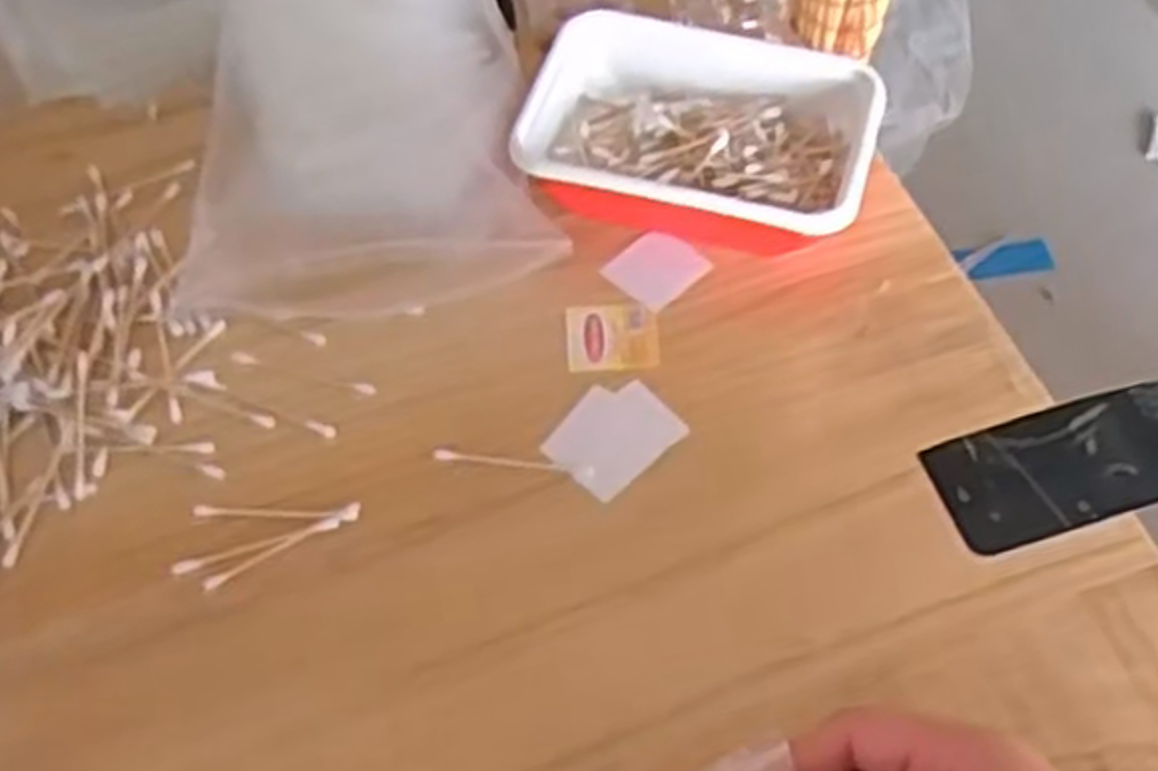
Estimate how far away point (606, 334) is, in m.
0.618
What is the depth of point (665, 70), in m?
0.632
